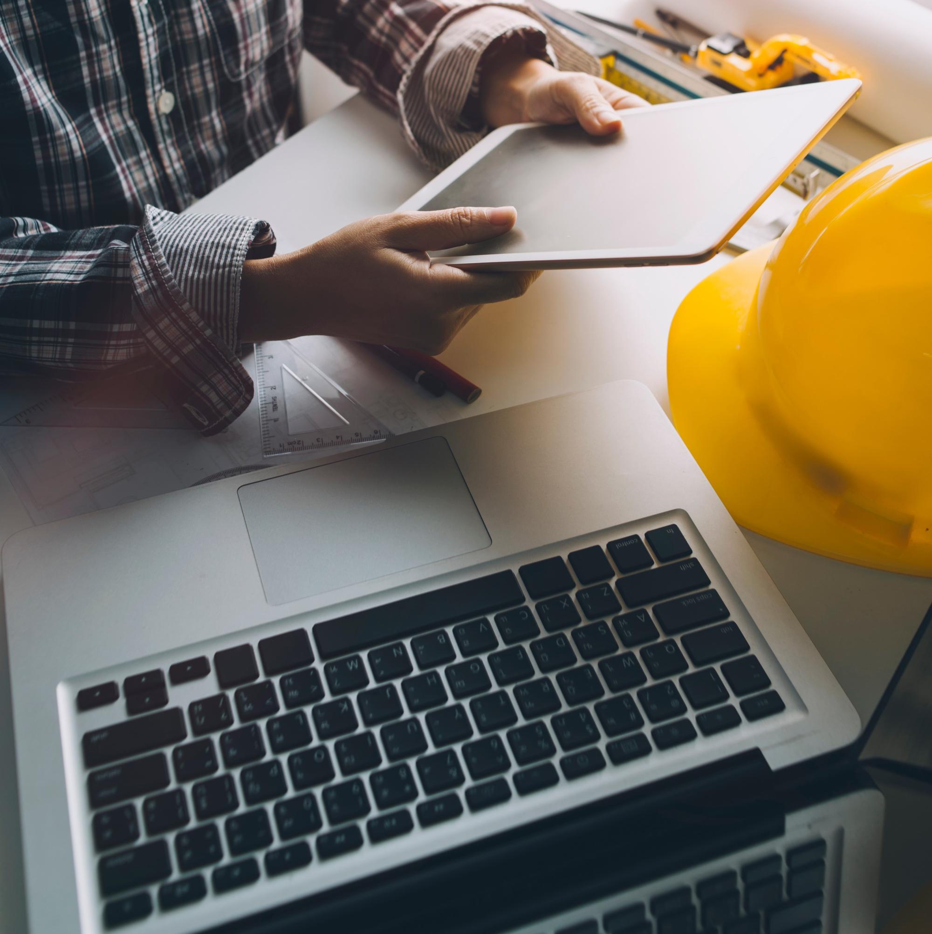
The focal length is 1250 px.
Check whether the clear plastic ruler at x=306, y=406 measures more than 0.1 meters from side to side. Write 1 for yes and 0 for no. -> 0
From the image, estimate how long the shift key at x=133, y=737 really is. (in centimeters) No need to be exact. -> 5 centimeters
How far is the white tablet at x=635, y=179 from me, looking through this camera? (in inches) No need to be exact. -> 26 inches
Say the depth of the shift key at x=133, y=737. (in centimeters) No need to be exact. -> 56 centimeters
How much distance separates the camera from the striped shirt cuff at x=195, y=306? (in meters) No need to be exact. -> 0.68 meters
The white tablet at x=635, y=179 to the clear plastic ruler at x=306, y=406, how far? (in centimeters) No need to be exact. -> 21 centimeters
